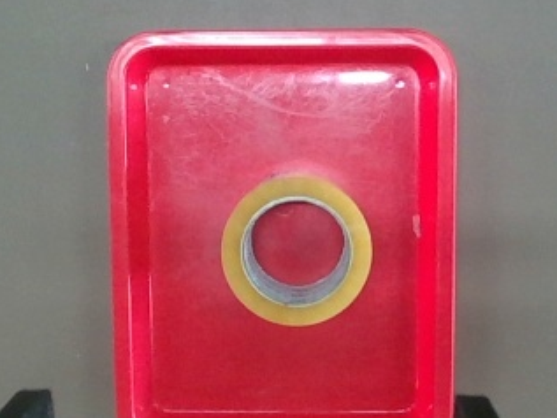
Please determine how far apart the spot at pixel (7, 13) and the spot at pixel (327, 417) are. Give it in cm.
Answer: 41.8
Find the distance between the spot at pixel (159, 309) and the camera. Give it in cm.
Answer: 56.9
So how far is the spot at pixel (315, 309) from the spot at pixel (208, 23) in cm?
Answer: 24.0
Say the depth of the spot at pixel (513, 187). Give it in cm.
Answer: 54.2
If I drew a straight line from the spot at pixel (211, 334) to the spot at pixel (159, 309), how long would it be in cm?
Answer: 4.8
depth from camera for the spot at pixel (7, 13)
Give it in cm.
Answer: 54.5
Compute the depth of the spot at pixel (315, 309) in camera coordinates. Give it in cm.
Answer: 50.9
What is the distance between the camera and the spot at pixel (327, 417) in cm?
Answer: 56.7
